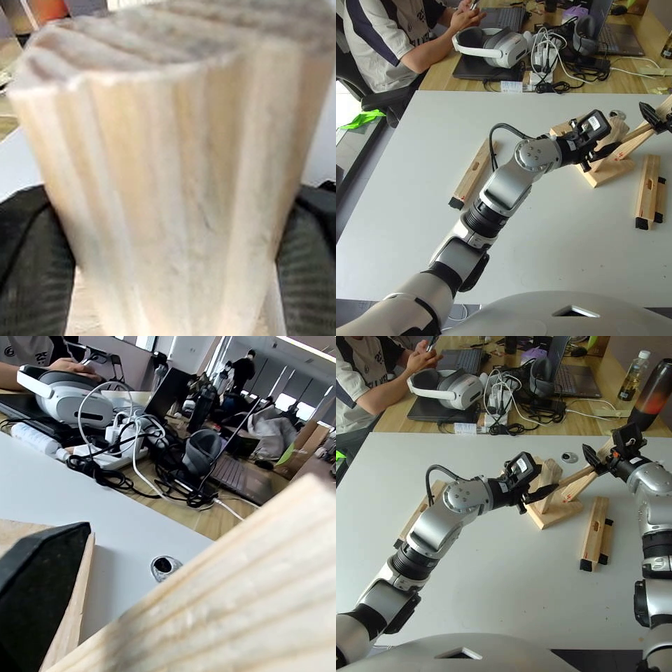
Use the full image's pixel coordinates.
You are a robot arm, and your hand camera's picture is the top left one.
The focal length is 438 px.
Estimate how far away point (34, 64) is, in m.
0.067
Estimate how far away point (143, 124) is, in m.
0.065
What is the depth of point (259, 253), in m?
0.085
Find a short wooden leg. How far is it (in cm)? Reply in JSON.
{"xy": [181, 196], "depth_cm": 7.3}
